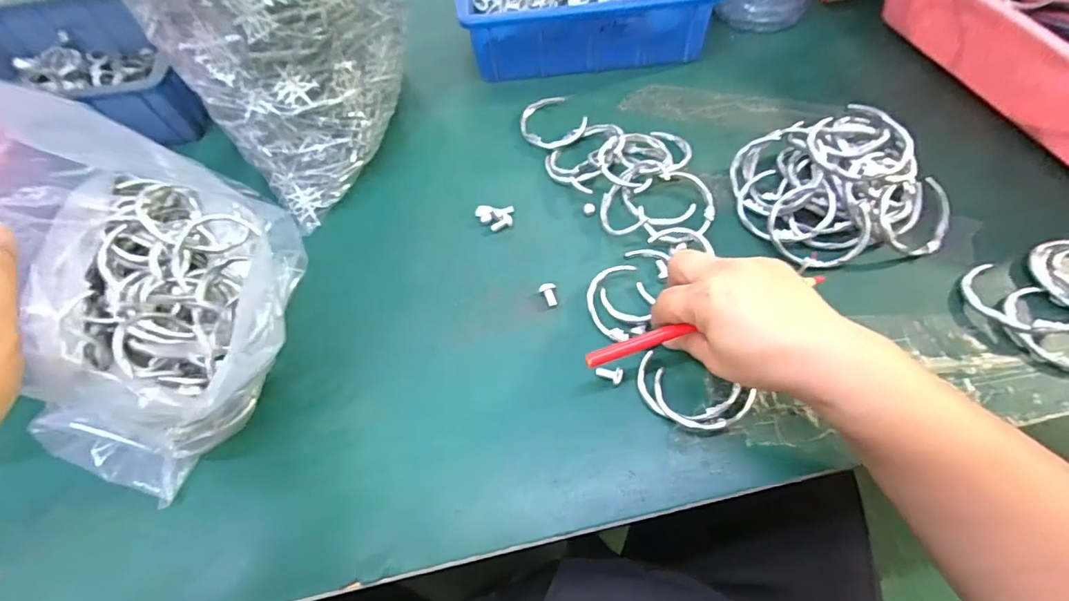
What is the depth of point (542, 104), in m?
0.456
